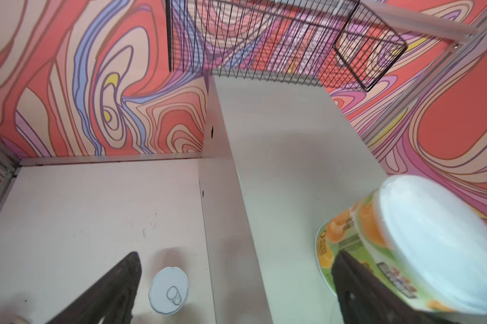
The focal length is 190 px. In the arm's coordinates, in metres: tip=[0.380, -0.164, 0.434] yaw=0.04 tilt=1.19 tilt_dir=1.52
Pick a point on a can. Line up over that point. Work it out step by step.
Can: pixel (169, 290)
Where the gripper would land: (189, 318)
Gap right in the image ~ -0.047 m
Gap up in the image ~ 0.038 m
Image right, in the arm's axes = (cos(yaw), sin(yaw)) = (cos(0.04), sin(0.04)) = (0.999, 0.040)
Image up, in the arm's axes = (-sin(yaw), cos(yaw)) = (-0.040, 0.999)
Move = gap right * image right + gap up * image up = -0.047 * (0.999, 0.040) + 0.038 * (-0.040, 0.999) = (-0.048, 0.036) m
Target = tip + move = (0.380, -0.164) + (-0.048, 0.036) = (0.332, -0.128) m
Length of the move = sqrt((-0.048)**2 + 0.036**2) = 0.060 m
Lined up to begin with (within 0.02 m)? 0.060 >= 0.02, so no
